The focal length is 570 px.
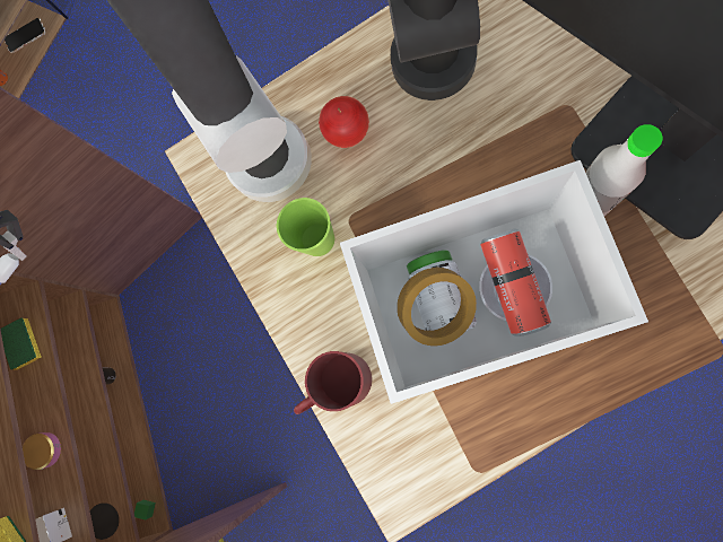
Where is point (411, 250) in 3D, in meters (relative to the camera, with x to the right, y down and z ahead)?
(0.072, -0.030, 0.808)

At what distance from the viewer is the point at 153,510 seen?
1.70m

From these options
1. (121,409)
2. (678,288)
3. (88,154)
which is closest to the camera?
(678,288)

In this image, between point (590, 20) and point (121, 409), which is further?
point (121, 409)

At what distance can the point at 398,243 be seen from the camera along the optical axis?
29.20 inches

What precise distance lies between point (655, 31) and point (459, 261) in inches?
14.66

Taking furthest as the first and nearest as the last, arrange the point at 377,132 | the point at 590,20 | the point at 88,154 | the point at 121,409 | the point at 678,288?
the point at 121,409 > the point at 88,154 > the point at 377,132 > the point at 678,288 > the point at 590,20

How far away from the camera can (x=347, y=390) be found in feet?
2.70

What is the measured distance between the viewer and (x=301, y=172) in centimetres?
85.8

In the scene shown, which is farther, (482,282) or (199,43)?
(482,282)

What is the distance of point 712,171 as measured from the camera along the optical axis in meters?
0.80

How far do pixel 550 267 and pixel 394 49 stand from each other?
404mm

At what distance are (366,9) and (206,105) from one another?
57.60 inches

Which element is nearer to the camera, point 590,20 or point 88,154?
point 590,20

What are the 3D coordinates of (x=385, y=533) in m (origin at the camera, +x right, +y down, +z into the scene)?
(0.034, 0.365, 0.788)

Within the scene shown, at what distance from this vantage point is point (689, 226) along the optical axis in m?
0.79

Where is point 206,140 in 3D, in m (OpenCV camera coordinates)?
(-0.191, -0.160, 0.696)

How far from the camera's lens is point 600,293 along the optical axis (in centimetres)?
72.3

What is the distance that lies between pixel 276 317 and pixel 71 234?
33.97 inches

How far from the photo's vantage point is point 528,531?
61.96 inches

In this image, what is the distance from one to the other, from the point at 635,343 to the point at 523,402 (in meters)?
0.17

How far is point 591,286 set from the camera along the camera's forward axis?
750 millimetres

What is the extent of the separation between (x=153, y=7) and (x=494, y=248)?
468 mm
